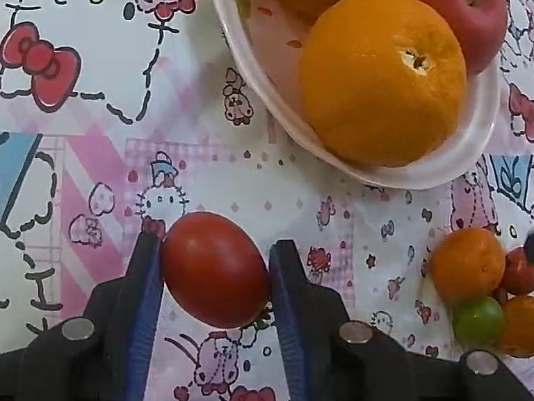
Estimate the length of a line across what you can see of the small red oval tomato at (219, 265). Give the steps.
Actual size ≈ 2.7 cm
Edges: (179, 306), (249, 236)
Apparent size = sqrt((249 - 179)^2 + (306 - 236)^2) = 99 px
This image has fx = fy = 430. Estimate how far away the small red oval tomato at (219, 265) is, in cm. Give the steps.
Depth = focal length * actual size / apparent size = 430 * 2.7 / 99 = 11.7 cm
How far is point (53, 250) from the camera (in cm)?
16.5
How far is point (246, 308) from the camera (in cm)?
10.9
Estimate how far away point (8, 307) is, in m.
0.156
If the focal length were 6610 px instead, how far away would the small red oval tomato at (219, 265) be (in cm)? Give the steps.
Depth = focal length * actual size / apparent size = 6610 * 2.7 / 99 = 180.3 cm
